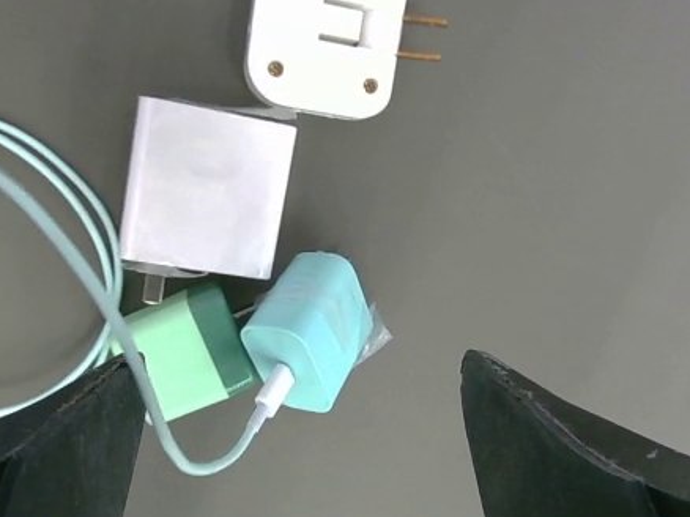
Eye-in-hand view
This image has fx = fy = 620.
> which object is farther from the fingertips, the white cube charger at (208, 188) or the teal charger at (311, 330)? choose one please.
A: the white cube charger
B: the teal charger
A
> Please say which is farther from the gripper's fingertips: the white adapter or the green charger at (191, 355).
A: the white adapter
B: the green charger
A
